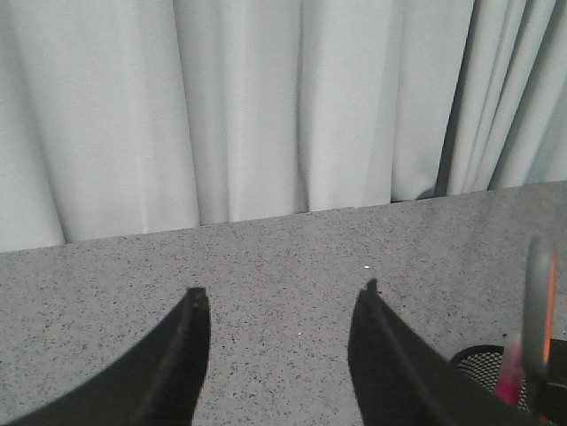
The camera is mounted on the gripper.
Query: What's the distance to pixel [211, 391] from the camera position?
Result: 14.5 inches
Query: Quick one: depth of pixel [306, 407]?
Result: 14.3 inches
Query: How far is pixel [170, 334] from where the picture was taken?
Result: 3.4 inches
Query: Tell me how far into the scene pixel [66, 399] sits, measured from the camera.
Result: 2.5 inches
